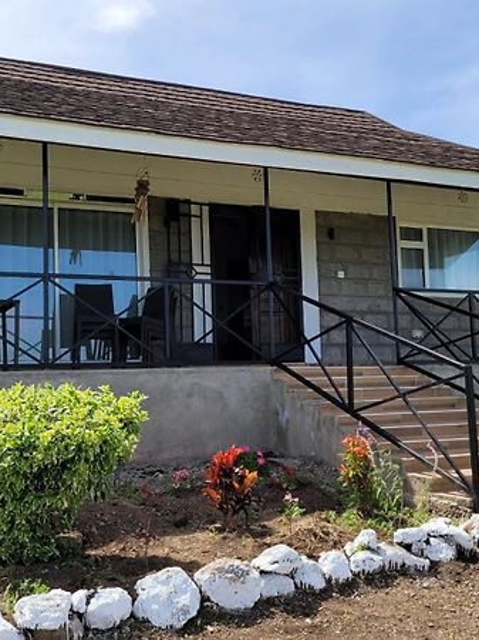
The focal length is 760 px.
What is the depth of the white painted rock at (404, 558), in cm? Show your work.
Endpoints: (377, 552), (430, 565)
Actual size ≈ 33.3 cm
Size in pixels = sqrt((430 - 377)^2 + (565 - 552)^2) = 55 px
Depth = focal length * actual size / size in pixels = 760 * 33.3 / 55 = 460.1 cm
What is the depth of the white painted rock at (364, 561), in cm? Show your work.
Endpoints: (349, 563), (384, 563)
Actual size ≈ 21.0 cm
Size in pixels = 384 - 349 = 35 px
Depth = focal length * actual size / size in pixels = 760 * 21.0 / 35 = 456.0 cm
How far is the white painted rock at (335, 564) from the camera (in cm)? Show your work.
Endpoints: (329, 550), (340, 584)
Actual size ≈ 20.5 cm
Size in pixels = sqrt((340 - 329)^2 + (584 - 550)^2) = 36 px
Depth = focal length * actual size / size in pixels = 760 * 20.5 / 36 = 432.8 cm
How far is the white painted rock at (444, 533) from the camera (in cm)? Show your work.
Endpoints: (422, 524), (476, 549)
Actual size ≈ 39.0 cm
Size in pixels = sqrt((476 - 422)^2 + (549 - 524)^2) = 60 px
Depth = focal length * actual size / size in pixels = 760 * 39.0 / 60 = 494.0 cm
